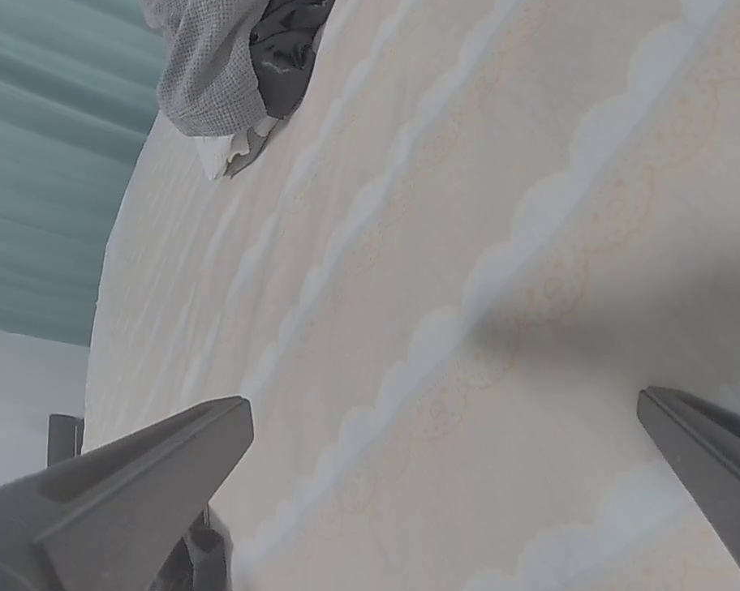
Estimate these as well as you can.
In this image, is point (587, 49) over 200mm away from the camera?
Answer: no
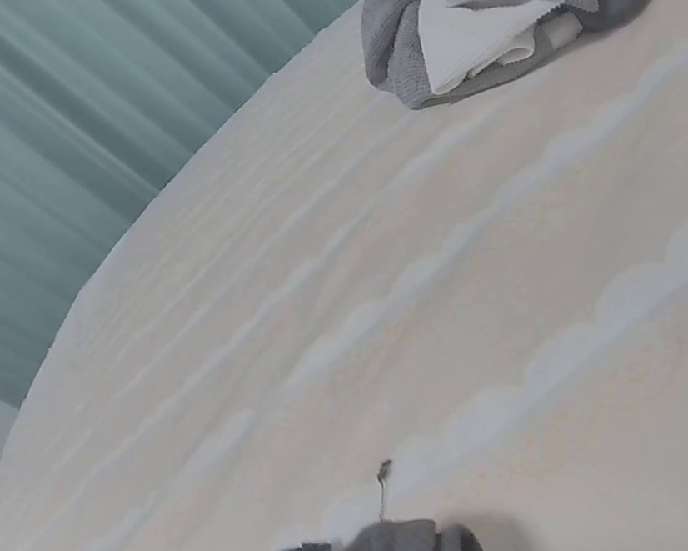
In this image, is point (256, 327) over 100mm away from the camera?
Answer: yes
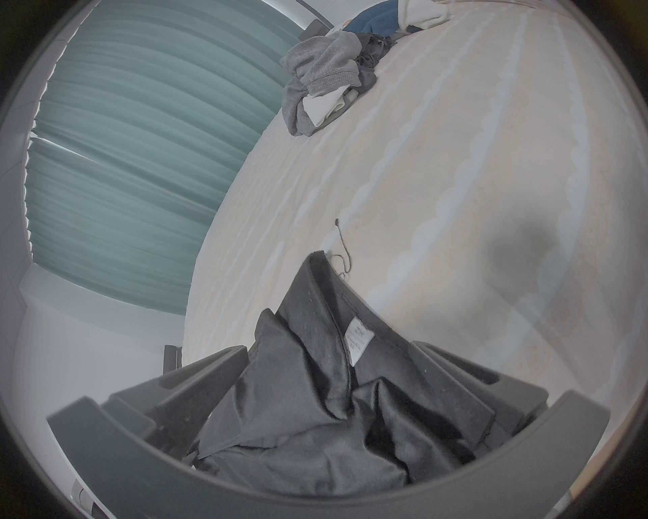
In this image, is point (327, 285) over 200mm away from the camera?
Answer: no
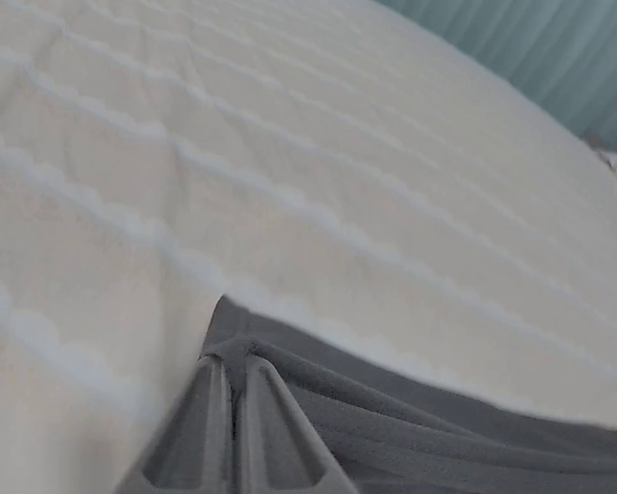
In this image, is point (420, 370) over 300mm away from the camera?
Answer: no
